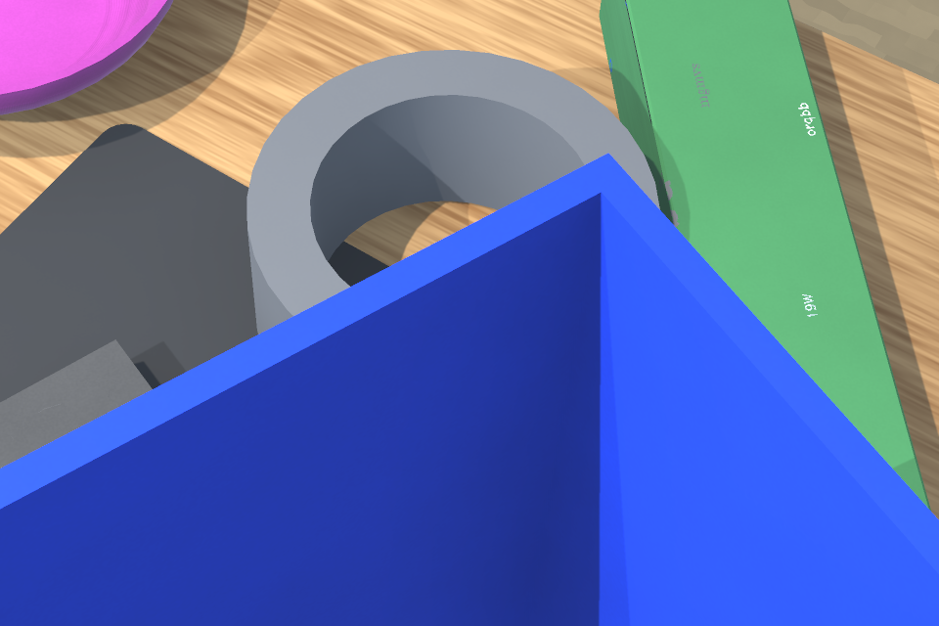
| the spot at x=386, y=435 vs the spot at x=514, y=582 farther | The spot at x=514, y=582. |
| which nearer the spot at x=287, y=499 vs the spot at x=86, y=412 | The spot at x=287, y=499. |
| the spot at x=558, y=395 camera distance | 312 millimetres. |
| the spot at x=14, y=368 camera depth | 501 millimetres. |
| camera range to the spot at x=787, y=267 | 484 millimetres. |
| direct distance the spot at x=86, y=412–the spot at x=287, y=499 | 212 millimetres. |
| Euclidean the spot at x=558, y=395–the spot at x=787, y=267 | 188 millimetres. |
